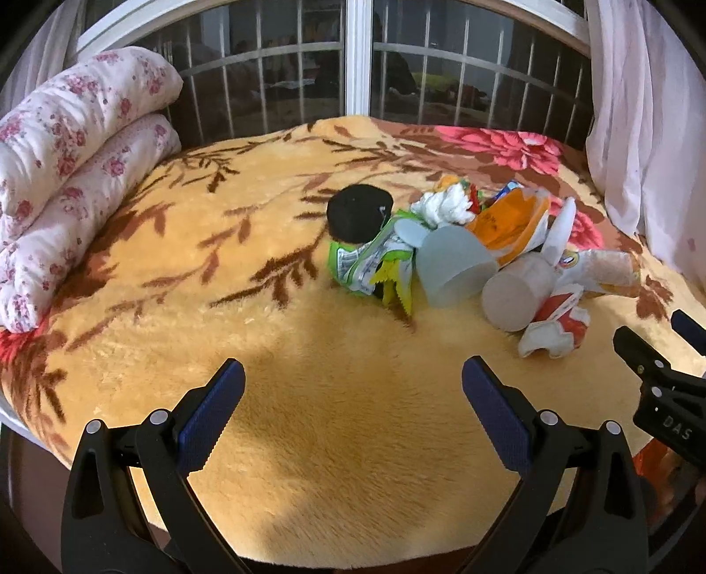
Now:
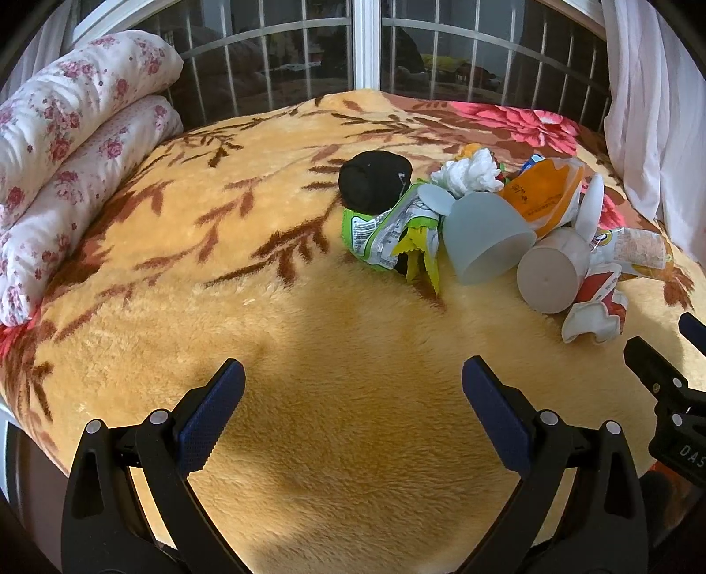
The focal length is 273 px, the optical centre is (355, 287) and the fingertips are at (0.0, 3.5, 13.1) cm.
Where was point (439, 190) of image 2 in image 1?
[414, 224]
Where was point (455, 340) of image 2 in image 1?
[423, 354]
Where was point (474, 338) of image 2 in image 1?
[439, 353]
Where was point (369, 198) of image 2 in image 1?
[352, 231]
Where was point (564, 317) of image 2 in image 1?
[521, 335]
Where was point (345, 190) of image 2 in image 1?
[332, 222]
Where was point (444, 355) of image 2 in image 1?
[412, 367]
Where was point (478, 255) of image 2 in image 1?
[446, 282]
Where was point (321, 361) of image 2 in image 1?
[310, 371]
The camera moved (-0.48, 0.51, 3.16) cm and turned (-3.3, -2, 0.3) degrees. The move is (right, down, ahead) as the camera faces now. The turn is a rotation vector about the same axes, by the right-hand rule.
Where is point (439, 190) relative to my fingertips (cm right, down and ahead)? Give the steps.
In image 1: (414, 224)
Lens distortion: too large to triangulate
Estimated depth ≈ 17.9 cm
Right of the camera ≈ 6.0 cm
Down from the camera ≈ -6.9 cm
Offset = (right, down, depth) - fingertips = (6.0, -6.9, 17.9) - (0.0, 3.5, 13.1) = (6.0, -10.4, 4.8) cm
If I closed now, would that point be between the fingertips? no
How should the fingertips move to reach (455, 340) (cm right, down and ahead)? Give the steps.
In image 1: (423, 354)
Lens distortion: too large to triangulate
Estimated depth ≈ 14.3 cm
Right of the camera ≈ 5.6 cm
Down from the camera ≈ 3.0 cm
Offset = (right, down, depth) - fingertips = (5.6, 3.0, 14.3) - (0.0, 3.5, 13.1) = (5.6, -0.5, 1.2) cm
If I closed now, would that point be between the fingertips? no
